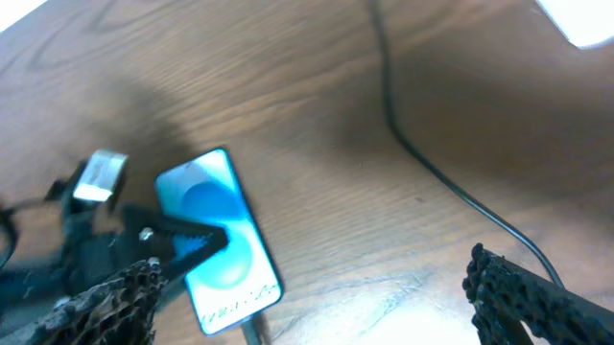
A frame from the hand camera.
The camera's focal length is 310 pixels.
Between the spot at (581, 157) and the spot at (295, 70), the nearer to the camera turns out to be the spot at (581, 157).
Between the spot at (474, 216) and the spot at (122, 297), the nearer to the camera turns out to be the spot at (122, 297).
The spot at (440, 260) sits 24.3 centimeters from the camera.
The spot at (474, 216) and the spot at (598, 268) are 8.3 centimeters apart.
In this image, the depth of the spot at (553, 84) is roughly 24.5 centimeters.
Seen from the camera, the spot at (598, 268) lies at a depth of 21.4 centimeters.
